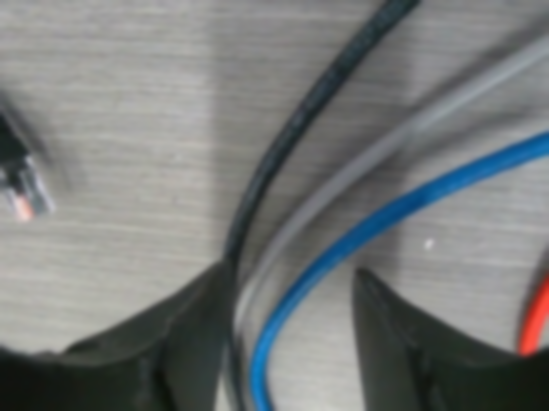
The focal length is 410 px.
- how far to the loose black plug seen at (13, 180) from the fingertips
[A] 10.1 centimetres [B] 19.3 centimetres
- A
